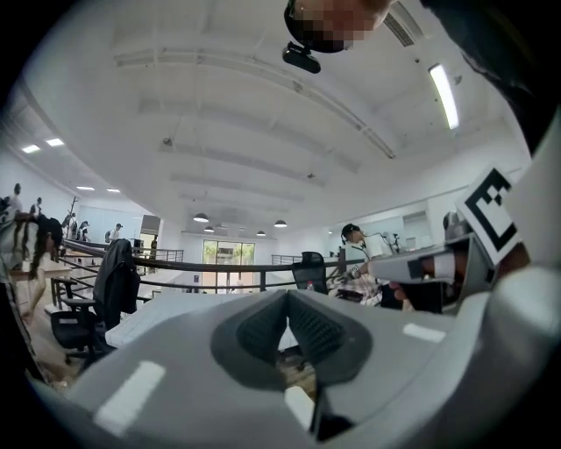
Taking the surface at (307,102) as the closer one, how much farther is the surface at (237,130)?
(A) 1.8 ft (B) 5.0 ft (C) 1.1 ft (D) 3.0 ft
(A)
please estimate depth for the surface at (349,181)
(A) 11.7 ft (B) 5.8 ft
(A)
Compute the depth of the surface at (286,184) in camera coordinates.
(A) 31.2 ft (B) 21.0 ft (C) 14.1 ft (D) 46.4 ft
(C)
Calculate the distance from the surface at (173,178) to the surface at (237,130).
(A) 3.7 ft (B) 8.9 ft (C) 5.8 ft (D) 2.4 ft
(B)
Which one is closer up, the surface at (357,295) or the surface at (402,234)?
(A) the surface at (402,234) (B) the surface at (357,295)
(B)
